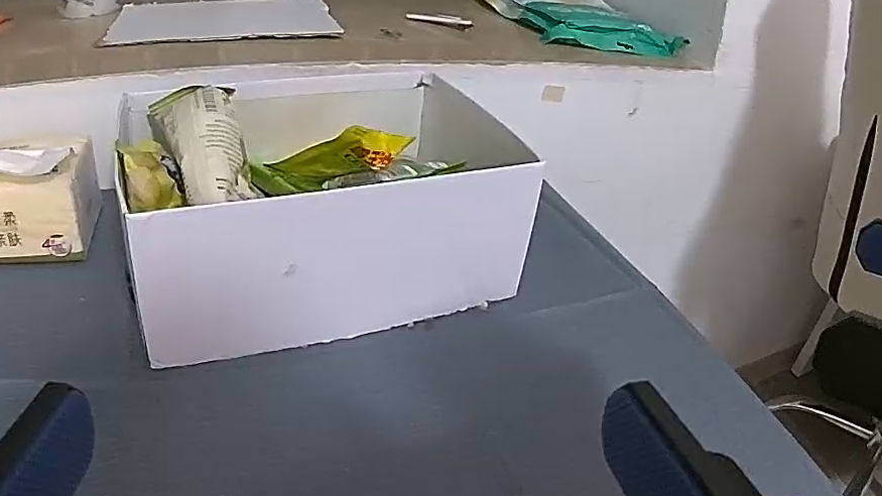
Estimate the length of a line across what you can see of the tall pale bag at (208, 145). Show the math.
Real size ≈ 5.6 cm
Edge pixels: (167, 156), (243, 137)
Size in pixels = √((243 - 167)² + (156 - 137)²) = 78 px
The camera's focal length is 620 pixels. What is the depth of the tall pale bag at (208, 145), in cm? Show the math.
Distance = focal length · real size / size in pixels = 620 · 5.6 / 78 = 44.5 cm
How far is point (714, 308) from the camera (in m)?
1.025
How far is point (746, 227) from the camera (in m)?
0.934
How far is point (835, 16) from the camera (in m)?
0.755
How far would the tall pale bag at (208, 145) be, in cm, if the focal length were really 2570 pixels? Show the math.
Distance = focal length · real size / size in pixels = 2570 · 5.6 / 78 = 184.5 cm
